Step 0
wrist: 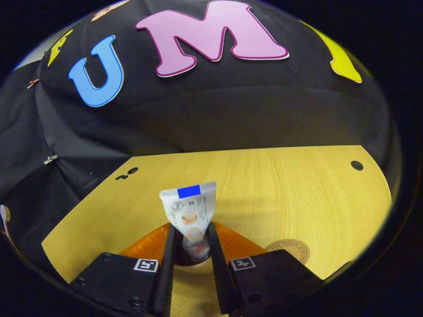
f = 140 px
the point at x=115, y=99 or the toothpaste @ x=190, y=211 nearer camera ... the toothpaste @ x=190, y=211
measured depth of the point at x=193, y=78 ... 32.1 centimetres
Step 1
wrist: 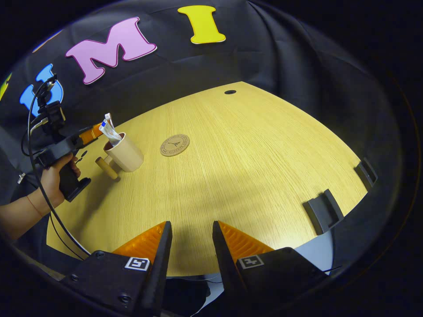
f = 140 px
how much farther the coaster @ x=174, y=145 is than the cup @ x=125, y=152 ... 6.8 centimetres
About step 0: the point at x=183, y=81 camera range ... 33.1 centimetres
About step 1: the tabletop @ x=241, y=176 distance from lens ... 26.5 centimetres
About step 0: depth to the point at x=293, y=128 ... 37.6 centimetres
